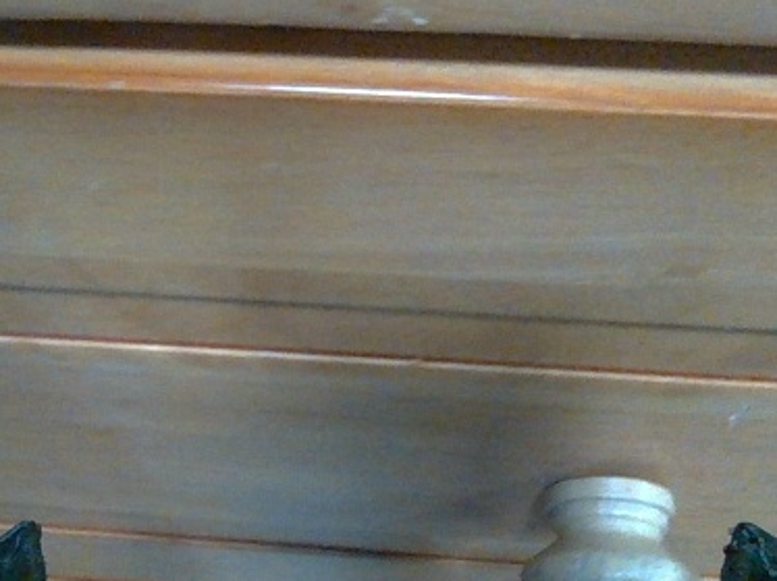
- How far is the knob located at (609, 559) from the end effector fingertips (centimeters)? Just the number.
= 3.4
